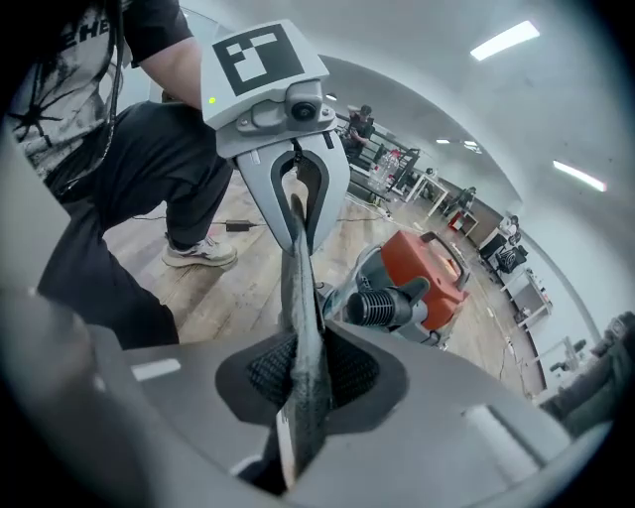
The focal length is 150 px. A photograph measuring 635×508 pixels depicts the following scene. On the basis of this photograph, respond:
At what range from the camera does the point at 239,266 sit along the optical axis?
1.992 ft

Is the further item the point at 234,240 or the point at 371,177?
the point at 371,177

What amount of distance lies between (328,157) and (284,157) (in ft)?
0.131

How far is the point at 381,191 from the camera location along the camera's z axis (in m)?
1.831

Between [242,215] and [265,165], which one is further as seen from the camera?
[242,215]

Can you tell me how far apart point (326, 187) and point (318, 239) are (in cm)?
4.8

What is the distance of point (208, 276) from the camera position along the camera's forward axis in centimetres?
51.3

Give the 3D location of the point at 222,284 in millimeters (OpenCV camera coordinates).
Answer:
(-373, 143, 518)

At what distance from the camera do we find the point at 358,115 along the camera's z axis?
7.144 feet

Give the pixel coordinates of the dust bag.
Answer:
[301, 298]

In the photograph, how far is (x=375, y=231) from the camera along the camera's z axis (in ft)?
4.397

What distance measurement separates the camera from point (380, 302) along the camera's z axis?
192 mm

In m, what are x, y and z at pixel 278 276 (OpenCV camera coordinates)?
(-0.177, 0.128, 0.648)

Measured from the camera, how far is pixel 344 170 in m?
0.127

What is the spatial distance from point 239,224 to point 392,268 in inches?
28.95

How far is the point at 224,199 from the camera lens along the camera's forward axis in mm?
903

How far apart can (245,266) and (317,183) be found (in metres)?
0.593

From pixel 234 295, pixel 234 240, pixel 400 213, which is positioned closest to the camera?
pixel 234 295
